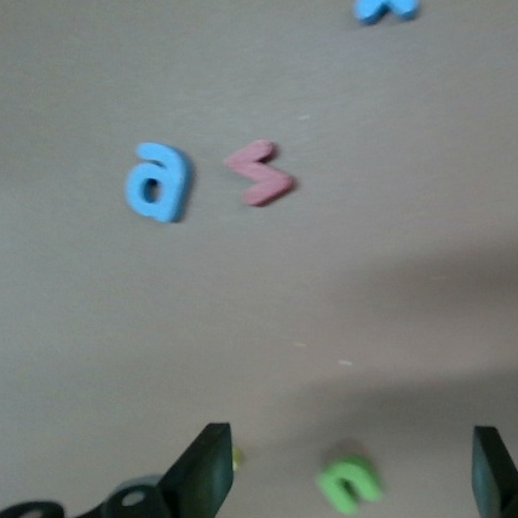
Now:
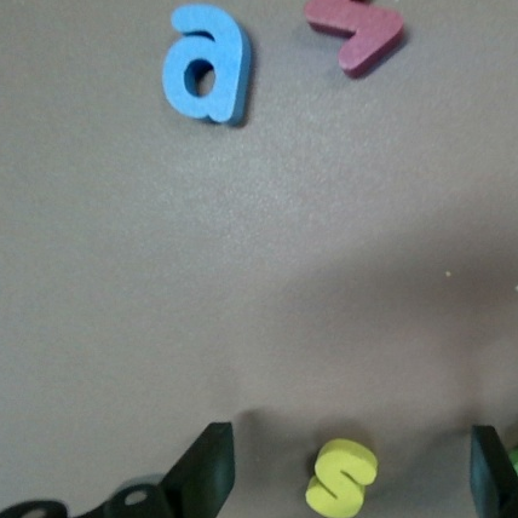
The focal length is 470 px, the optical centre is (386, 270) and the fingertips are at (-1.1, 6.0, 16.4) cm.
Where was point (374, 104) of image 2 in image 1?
[268, 224]
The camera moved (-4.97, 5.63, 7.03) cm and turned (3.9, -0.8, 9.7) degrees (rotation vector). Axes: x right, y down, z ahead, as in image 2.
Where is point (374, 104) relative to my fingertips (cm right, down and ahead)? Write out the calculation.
Same point in image 1: (268, 224)
Lens distortion: small
Corrected for the turn = (268, 224) rotated by (-3.9, 0.8, -9.7) degrees = (272, 276)
Parallax in y = 276 - 104 = 172 px
Pixels from centre = 276 - 270 = 6 px
Depth = (focal length * move down - pixels from centre * move ahead) / parallax = (470 * 5.63 - 6 * 7.03) / 172 = (2646.1 - 42.18) / 172 = 2603.92 / 172 = 15.1 cm
Right of the camera = (x - centre x) * depth / focal length = (374 - 386) * 15.1 / 470 = -0.4 cm
Down from the camera = (y - centre y) * depth / focal length = (104 - 270) * 15.1 / 470 = -5.3 cm
From the fingertips = (right, down, depth) - fingertips = (-0.4, -5.3, 15.1) - (-1.1, 6.0, 16.4) = (0.7, -11.3, -1.3) cm
Would closing now pinch that exact spot? no
